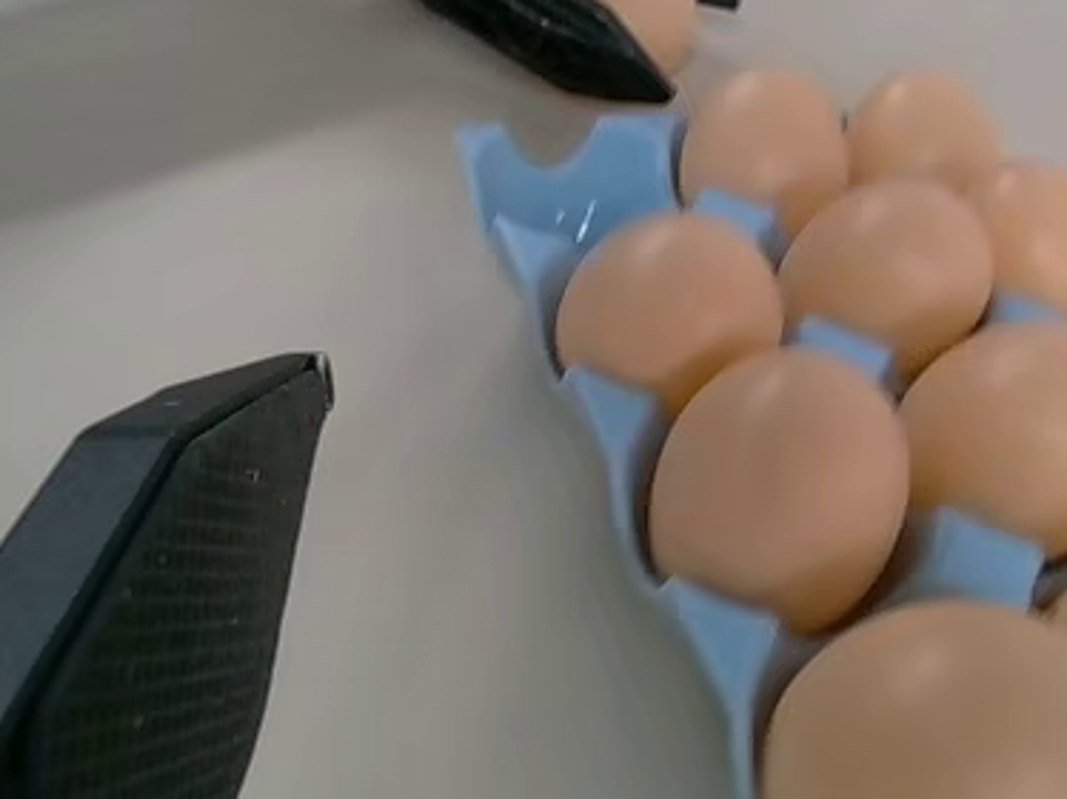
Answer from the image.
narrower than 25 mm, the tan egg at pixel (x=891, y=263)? no
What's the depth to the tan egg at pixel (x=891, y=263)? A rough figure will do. 9 in
